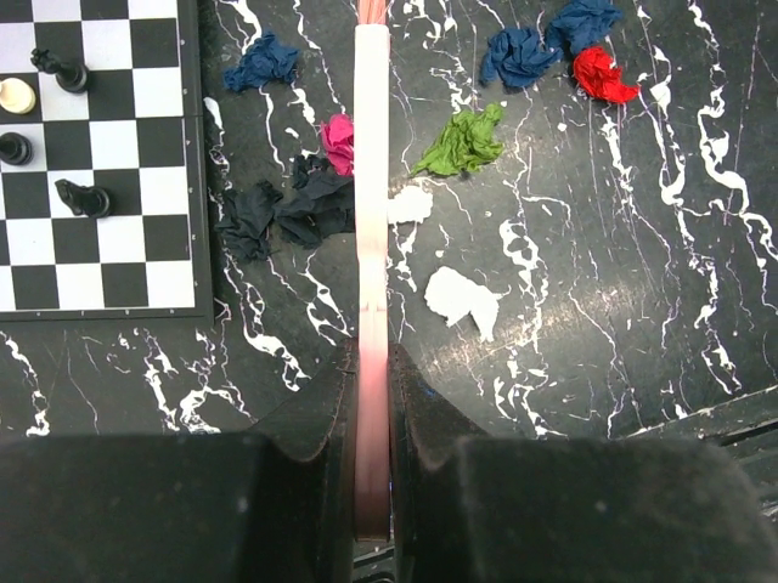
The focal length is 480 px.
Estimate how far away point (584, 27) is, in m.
0.34
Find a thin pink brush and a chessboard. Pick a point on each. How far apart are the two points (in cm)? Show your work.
Thin pink brush: at (371, 43), depth ≈ 13.6 cm
Chessboard: at (125, 136), depth ≈ 35.5 cm
Difference across the image ≈ 19.5 cm
Depth difference = 35.5 - 13.6 = 21.9 cm
Distance = √(difference across the image² + depth difference²) = √(19.5² + 21.9²) = 29.3 cm
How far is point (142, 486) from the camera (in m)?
0.03
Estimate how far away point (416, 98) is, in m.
0.37
